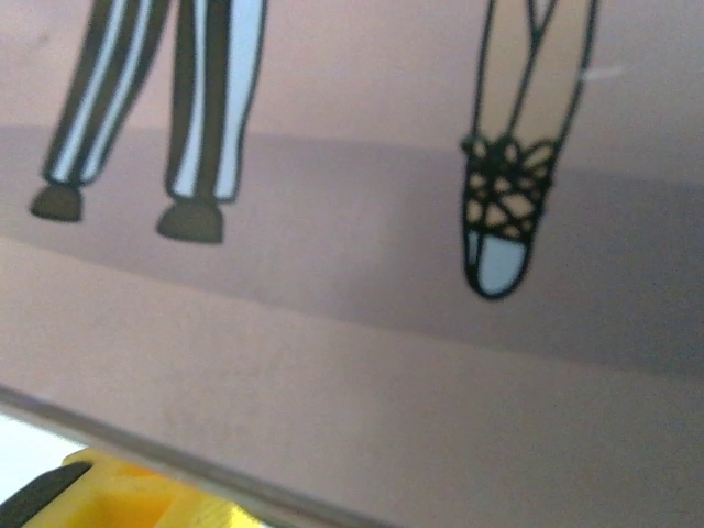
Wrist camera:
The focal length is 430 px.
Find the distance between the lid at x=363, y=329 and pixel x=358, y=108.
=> 0.6 inches
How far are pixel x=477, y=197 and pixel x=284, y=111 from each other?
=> 0.6 inches
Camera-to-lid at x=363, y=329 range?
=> 1.2 inches
